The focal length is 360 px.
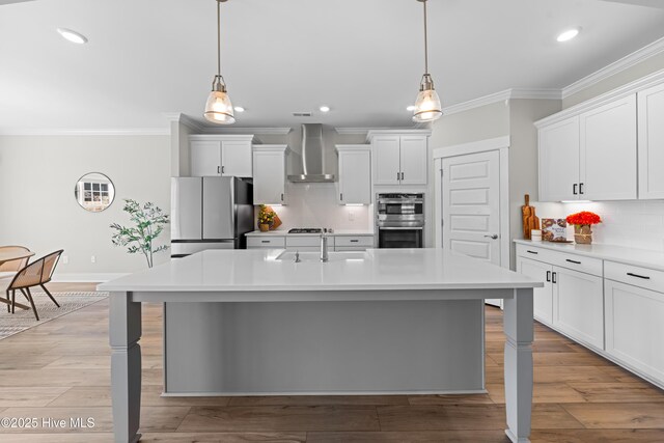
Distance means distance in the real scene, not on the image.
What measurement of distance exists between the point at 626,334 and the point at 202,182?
182 inches

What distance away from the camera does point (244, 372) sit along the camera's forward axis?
2.38 meters

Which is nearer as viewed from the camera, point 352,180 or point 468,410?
point 468,410

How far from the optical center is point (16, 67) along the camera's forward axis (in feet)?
11.4

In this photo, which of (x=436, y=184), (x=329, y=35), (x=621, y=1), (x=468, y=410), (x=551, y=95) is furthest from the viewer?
(x=436, y=184)

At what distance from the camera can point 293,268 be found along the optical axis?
2.16 metres

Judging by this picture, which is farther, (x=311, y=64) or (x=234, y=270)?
(x=311, y=64)

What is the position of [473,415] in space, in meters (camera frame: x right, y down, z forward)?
(0.84, 1.15, 2.13)

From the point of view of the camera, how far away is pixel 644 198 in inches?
112

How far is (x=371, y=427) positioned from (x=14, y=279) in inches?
163

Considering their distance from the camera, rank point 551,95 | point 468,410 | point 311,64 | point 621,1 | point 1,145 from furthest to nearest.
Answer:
1. point 1,145
2. point 551,95
3. point 311,64
4. point 468,410
5. point 621,1

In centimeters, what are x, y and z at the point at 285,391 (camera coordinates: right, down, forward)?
(-30, 112, 238)

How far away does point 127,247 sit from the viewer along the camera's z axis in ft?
19.9

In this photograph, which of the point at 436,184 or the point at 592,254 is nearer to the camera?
the point at 592,254

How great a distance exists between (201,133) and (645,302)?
5.68m

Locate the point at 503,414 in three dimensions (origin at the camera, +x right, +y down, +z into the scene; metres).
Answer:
(1.02, 1.15, 2.14)

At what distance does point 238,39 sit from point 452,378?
2987 mm

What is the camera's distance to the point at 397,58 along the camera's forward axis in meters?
3.29

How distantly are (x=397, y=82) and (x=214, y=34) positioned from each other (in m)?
1.94

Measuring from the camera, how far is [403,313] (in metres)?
2.33

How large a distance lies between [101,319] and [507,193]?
489 centimetres

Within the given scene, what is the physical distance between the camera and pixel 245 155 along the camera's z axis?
5.36 metres

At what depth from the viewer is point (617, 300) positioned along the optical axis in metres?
2.67
